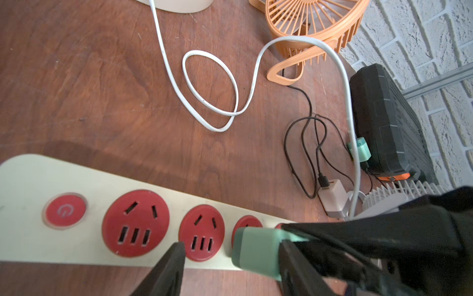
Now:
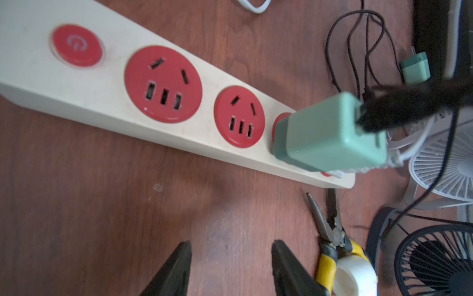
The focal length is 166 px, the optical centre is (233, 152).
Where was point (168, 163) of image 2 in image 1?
[140, 281]
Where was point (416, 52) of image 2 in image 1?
[357, 136]
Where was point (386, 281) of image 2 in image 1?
out of view
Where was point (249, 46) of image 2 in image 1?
[219, 157]
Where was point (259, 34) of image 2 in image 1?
[228, 146]
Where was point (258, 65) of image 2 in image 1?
[227, 171]
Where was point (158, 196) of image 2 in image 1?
out of view
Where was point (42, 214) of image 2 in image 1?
out of view
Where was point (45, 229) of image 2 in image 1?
out of view
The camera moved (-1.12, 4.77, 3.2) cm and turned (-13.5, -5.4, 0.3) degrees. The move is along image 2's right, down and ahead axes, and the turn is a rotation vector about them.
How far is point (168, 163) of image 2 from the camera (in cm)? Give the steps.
Same point in image 1: (140, 281)
Lens distortion: small, but non-square pixels can throw off triangulation
Depth by eye ≈ 10.5 cm
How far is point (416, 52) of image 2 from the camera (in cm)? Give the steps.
Same point in image 1: (357, 136)
Lens distortion: small, but non-square pixels can throw off triangulation
Depth by eye ≈ 32.5 cm
